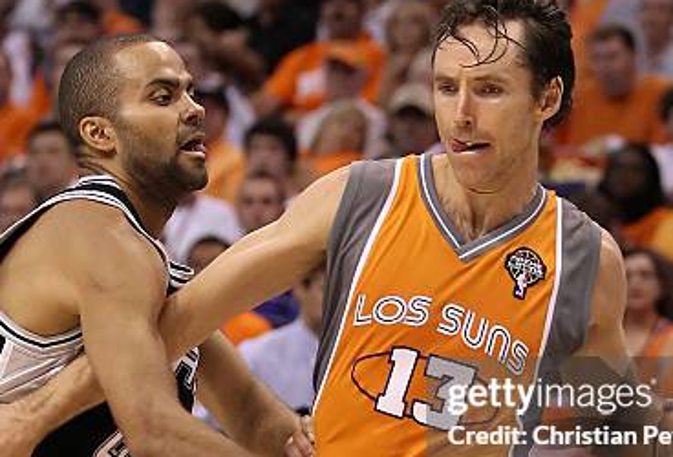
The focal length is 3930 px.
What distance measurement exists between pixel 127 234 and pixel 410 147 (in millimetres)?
10918

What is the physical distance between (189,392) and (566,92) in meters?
1.06

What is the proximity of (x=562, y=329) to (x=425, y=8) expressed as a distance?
13.0 metres

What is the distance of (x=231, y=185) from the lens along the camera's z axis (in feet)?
66.1

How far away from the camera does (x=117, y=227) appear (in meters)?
7.81

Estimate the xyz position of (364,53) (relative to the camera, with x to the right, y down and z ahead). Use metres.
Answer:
(0.16, -0.96, 21.72)

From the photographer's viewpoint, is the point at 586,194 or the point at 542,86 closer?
the point at 542,86

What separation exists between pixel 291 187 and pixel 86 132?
34.1 ft

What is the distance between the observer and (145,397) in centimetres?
753

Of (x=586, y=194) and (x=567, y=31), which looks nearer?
(x=567, y=31)

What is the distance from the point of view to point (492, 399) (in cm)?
785

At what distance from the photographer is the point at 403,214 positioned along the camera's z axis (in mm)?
8033

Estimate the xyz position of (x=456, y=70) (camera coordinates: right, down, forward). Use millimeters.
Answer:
(239, -315, 7850)

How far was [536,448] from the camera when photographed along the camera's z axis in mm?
8612

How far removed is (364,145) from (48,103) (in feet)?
14.1

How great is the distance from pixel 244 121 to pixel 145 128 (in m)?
13.7

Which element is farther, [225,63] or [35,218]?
[225,63]

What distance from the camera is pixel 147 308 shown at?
25.2ft

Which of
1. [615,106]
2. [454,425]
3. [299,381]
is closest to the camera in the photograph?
[454,425]

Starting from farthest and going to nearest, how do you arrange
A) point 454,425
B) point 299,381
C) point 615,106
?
1. point 615,106
2. point 299,381
3. point 454,425

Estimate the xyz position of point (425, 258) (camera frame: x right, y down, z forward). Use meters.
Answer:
(0.18, 0.06, 7.95)

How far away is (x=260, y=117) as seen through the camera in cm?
2146

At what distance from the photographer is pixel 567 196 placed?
16663 millimetres
